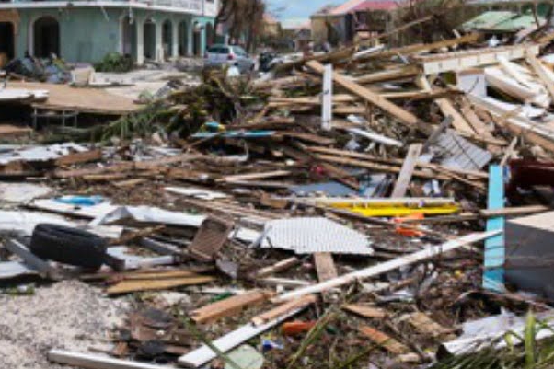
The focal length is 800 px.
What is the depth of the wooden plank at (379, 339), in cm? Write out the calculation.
Endpoints: (358, 325), (408, 353)
Physical size ≈ 31.5 cm
Size in the image = sqrt((408 - 358)^2 + (353 - 325)^2) = 57 px
Distance from the camera = focal length * physical size / size in the image = 800 * 31.5 / 57 = 442.1 cm
